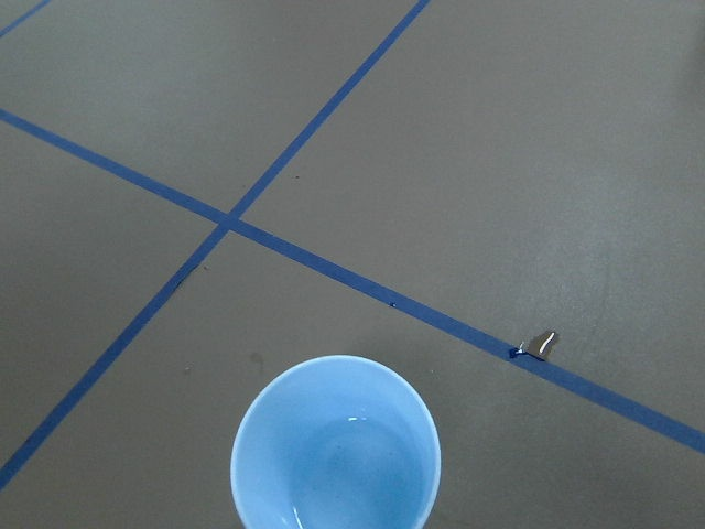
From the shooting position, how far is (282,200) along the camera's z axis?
1.196 feet

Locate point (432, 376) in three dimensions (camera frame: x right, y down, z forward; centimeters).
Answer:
(4.4, 6.3, 28.0)

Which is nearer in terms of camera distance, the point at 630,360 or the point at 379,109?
the point at 630,360

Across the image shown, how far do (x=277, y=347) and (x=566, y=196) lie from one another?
211 millimetres

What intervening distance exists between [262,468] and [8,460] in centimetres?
17.4

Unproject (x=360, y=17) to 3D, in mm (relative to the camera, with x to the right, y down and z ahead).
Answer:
(7, -230, 476)

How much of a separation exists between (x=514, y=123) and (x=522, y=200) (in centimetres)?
7.3

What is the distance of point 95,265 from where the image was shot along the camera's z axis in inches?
13.92

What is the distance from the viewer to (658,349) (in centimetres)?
27.3

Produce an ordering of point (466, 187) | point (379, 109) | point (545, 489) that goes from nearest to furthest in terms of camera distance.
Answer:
point (545, 489), point (466, 187), point (379, 109)

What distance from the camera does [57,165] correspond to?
414 millimetres

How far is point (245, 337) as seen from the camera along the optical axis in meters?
0.31

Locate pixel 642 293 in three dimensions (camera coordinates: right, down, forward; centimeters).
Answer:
(16.7, 1.8, 29.2)

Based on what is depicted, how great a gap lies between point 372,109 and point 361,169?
6.4 cm

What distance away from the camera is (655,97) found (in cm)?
37.5

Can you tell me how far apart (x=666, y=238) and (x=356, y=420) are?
0.22m

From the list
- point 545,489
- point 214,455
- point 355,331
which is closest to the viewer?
point 545,489

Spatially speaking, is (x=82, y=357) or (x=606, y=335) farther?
(x=82, y=357)

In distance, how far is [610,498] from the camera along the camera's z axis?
238 millimetres

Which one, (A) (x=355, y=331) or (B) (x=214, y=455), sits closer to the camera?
(B) (x=214, y=455)

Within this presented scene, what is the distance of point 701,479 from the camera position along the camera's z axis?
0.24m

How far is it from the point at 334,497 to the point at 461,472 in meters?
0.06

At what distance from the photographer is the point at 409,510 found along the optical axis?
0.23 meters
